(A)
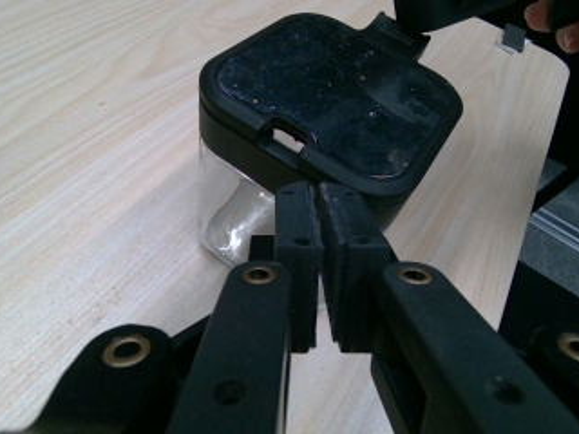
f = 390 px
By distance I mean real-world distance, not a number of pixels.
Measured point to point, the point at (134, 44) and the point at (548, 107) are thirty-two centimetres apart.
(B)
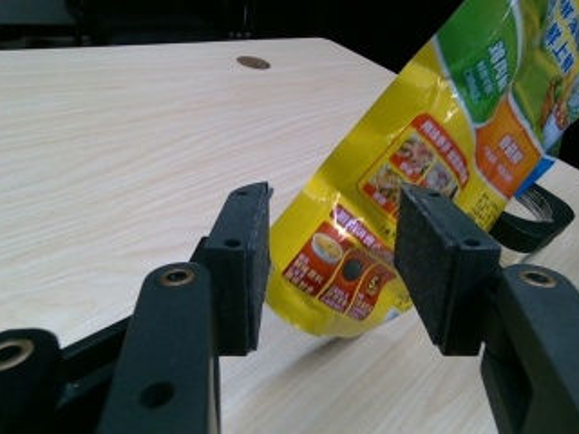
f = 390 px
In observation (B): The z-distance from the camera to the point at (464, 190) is seventeen centimetres.
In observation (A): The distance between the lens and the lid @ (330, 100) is twelve centimetres.
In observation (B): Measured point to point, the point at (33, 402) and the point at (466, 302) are seven centimetres apart.
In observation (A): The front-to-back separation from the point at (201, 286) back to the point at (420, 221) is five centimetres.
